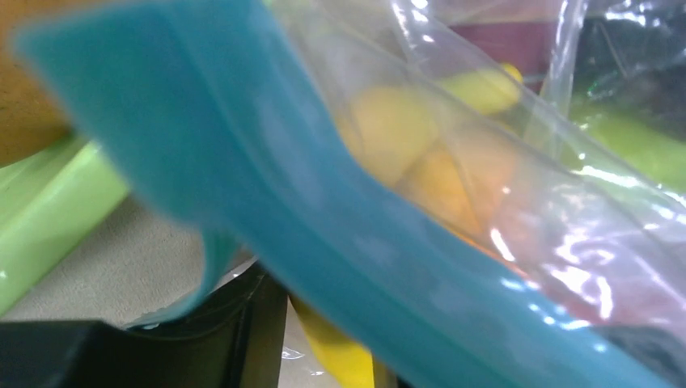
Operator: What's nearer the camera in this picture, the surface at <551, 229> or the surface at <105, 50>?
Robot: the surface at <105, 50>
Operator: Checking: how far is the surface at <281, 242> from my camera right now (cm)?
Robot: 12.1cm
Operator: does the surface at <158, 231> exceed 20cm in distance from the camera
Yes or no?
Robot: no
Operator: How far from the camera would you say the surface at <157, 285> is (cm)?
Robot: 13.8cm
